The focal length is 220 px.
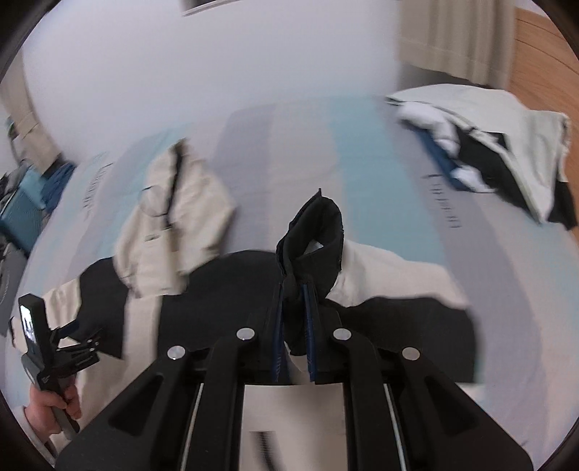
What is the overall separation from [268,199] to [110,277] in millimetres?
336

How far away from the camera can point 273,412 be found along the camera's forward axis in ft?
0.591

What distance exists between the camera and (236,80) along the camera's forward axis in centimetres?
56.1

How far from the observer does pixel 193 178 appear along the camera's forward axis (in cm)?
39.2

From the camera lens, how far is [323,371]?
0.063 meters

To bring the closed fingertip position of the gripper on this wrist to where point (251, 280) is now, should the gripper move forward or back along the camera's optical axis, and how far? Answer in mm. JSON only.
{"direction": "forward", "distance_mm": 132}

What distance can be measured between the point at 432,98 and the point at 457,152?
0.194 metres

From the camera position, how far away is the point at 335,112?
52.0cm

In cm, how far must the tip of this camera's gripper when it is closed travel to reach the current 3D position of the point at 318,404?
15.5

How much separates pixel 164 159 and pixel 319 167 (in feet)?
1.117

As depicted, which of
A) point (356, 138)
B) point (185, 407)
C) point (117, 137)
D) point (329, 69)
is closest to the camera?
point (185, 407)

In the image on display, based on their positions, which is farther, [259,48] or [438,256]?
[259,48]

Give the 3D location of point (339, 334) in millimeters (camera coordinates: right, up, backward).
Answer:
(16, -36, -75)

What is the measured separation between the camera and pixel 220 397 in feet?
0.153

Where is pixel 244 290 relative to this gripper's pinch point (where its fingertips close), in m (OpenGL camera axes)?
(-0.063, -0.029, -0.128)

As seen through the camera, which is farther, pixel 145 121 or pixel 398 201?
pixel 145 121

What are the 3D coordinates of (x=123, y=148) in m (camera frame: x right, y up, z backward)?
(-0.678, 0.343, -0.628)

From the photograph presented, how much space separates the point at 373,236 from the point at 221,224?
0.769ft

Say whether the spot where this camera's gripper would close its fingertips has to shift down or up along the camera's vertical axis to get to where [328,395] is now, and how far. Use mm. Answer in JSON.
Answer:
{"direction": "down", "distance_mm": 134}

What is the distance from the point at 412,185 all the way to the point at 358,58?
47.0 centimetres

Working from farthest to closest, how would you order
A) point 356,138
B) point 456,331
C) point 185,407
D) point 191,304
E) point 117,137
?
point 117,137 → point 356,138 → point 191,304 → point 456,331 → point 185,407

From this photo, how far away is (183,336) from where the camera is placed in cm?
24.2

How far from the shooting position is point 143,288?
28.6cm

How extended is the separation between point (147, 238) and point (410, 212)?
1.548 feet

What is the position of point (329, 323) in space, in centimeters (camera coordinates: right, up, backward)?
(1.3, -3.5, -8.4)

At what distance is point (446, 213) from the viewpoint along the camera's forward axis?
334 mm
